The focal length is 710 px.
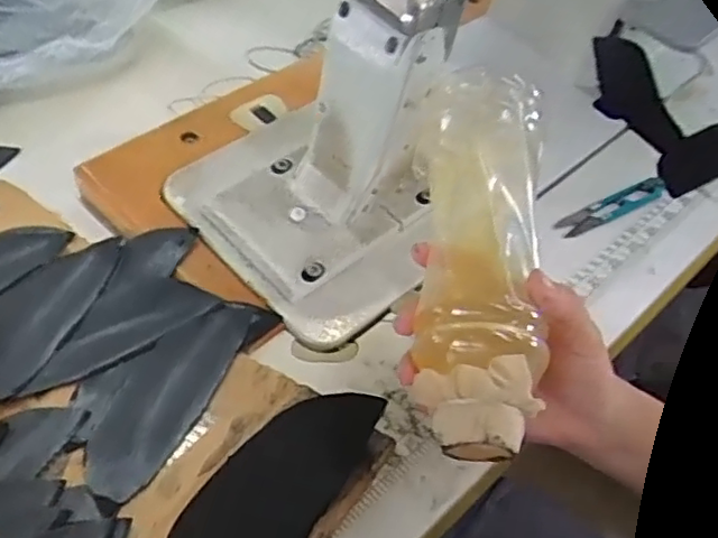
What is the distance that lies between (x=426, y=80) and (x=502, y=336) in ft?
0.581

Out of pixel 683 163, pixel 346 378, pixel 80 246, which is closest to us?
pixel 346 378

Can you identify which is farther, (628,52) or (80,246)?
(628,52)

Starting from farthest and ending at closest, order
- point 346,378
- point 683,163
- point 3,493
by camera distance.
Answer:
1. point 683,163
2. point 346,378
3. point 3,493

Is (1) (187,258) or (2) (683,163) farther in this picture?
(2) (683,163)

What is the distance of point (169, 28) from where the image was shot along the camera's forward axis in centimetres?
69.2

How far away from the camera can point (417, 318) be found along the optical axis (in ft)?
1.214

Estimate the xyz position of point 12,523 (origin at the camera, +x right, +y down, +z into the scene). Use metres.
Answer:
(-0.171, 0.126, 0.351)

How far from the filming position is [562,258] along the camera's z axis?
20.22 inches

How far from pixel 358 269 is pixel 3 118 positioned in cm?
31.6

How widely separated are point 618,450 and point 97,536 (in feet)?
0.931

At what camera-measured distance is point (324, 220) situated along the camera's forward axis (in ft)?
1.614

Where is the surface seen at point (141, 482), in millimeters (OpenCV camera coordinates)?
(-115, 113, 376)

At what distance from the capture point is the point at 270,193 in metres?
0.507

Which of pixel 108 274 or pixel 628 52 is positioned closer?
pixel 108 274

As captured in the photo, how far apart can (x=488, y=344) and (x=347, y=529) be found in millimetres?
126

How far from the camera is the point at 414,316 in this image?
371 mm

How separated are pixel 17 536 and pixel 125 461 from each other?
0.061 metres

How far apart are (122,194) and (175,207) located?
40 mm

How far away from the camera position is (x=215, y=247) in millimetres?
481

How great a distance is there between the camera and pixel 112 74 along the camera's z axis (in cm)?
59.6

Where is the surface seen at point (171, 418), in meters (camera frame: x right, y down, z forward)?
(-0.106, 0.085, 0.402)

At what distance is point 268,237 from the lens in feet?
1.582
